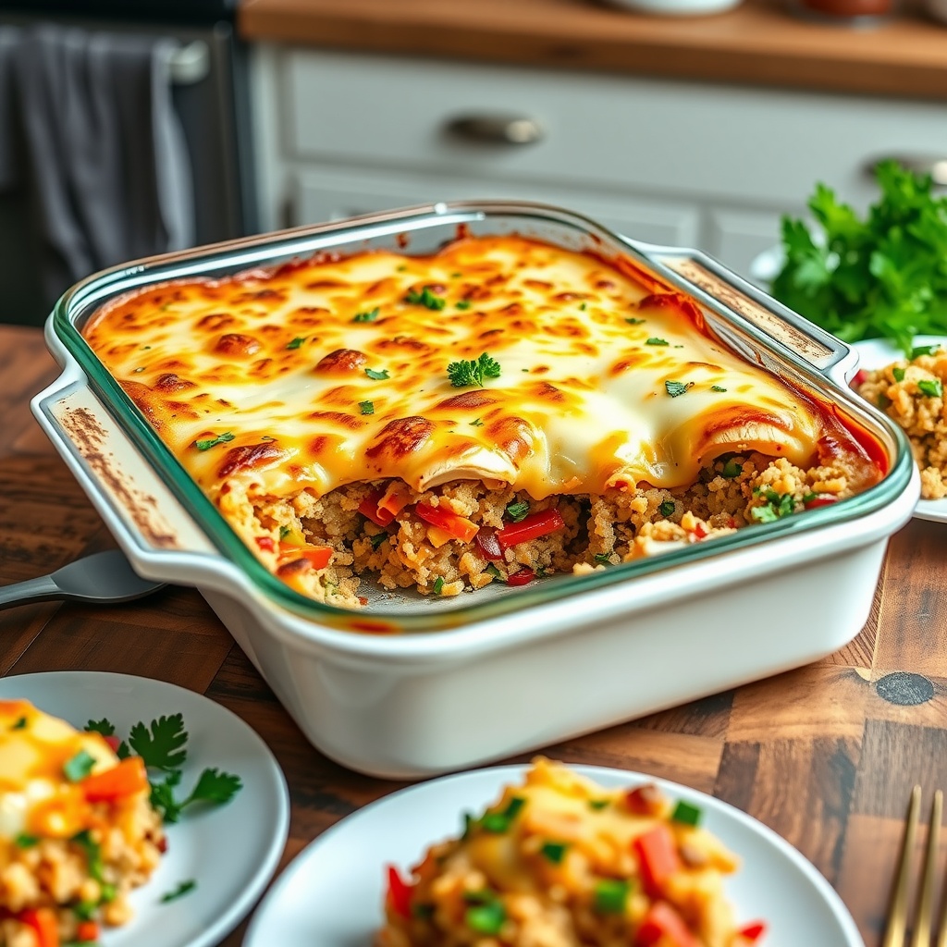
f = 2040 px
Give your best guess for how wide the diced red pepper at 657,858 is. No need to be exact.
1 centimeter

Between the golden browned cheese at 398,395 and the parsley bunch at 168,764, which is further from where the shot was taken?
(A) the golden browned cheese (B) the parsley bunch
A

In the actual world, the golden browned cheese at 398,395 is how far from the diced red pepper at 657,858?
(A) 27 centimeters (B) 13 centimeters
A

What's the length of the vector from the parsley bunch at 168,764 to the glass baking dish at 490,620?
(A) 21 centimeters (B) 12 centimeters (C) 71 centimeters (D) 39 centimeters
B

